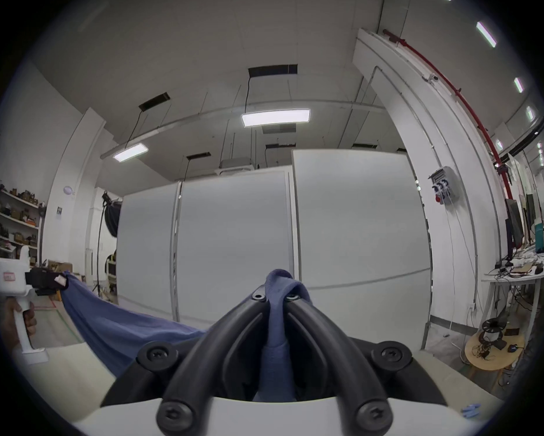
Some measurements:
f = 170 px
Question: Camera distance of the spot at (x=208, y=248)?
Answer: Looks like 1.23 m.

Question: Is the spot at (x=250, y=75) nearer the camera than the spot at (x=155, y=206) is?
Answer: no

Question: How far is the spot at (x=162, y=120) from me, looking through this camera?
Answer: About 4.12 m from the camera.

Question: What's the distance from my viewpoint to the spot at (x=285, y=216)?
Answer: Close to 1.21 m.

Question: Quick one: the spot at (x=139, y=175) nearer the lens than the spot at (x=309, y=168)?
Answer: no

